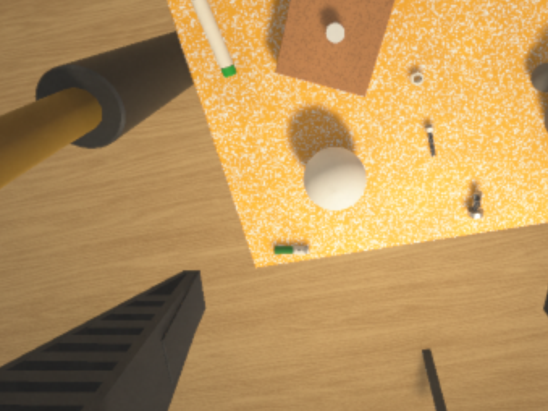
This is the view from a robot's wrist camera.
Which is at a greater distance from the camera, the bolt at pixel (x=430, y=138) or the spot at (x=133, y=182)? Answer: the spot at (x=133, y=182)
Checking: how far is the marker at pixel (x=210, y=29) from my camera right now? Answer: approximately 383 millimeters
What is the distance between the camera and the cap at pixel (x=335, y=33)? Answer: approximately 340 millimeters
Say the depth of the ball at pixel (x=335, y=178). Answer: approximately 389 millimeters
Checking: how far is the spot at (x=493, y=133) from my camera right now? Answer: approximately 405 millimeters
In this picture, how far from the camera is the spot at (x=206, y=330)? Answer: approximately 1893 millimeters
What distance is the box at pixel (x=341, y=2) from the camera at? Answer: approximately 339 millimeters
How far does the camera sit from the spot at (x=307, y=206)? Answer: approximately 485 millimeters
